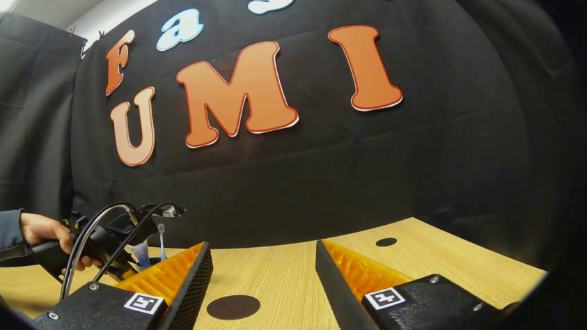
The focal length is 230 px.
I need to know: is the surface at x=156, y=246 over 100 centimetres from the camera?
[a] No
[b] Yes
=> [a] No
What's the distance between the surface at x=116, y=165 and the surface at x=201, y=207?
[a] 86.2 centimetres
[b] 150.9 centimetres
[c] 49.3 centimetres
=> [c] 49.3 centimetres
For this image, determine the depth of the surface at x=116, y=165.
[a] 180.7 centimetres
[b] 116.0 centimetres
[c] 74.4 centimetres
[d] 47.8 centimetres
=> [c] 74.4 centimetres
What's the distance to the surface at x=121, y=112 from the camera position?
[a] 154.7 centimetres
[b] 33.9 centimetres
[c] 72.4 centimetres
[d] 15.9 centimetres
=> [c] 72.4 centimetres
